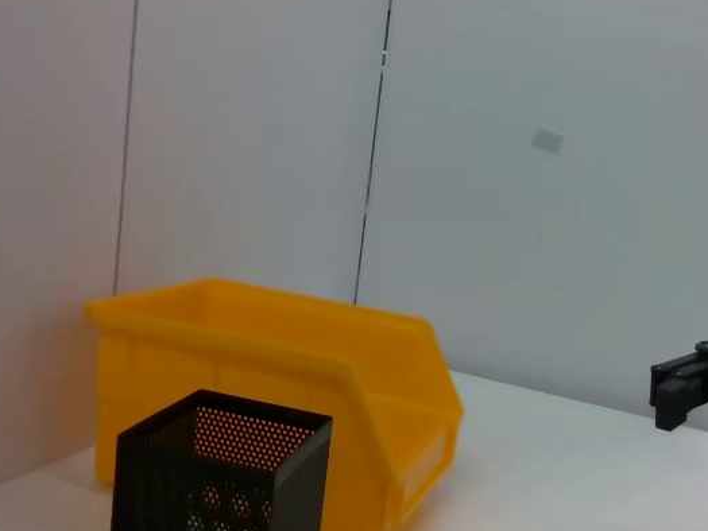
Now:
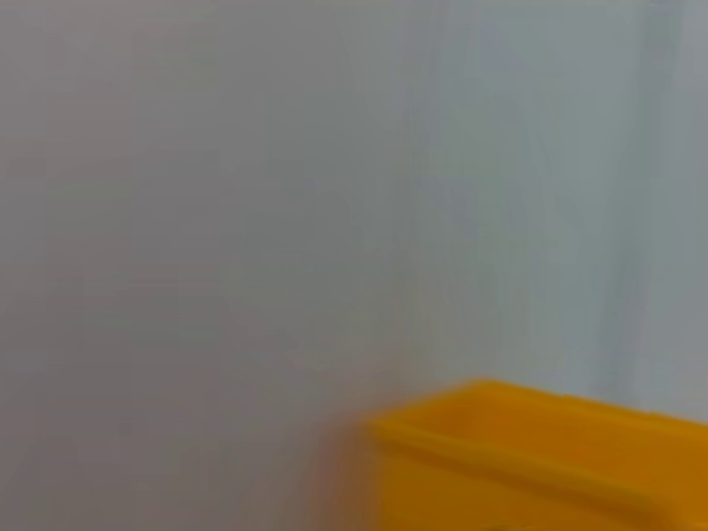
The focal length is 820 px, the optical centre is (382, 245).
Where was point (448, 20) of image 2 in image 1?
out of view
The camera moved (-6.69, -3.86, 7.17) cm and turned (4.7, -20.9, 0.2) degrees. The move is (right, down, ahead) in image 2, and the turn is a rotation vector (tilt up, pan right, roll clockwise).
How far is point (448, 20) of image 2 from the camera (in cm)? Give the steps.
Same point in image 1: out of view, so can't triangulate
Depth ≈ 54.2 cm
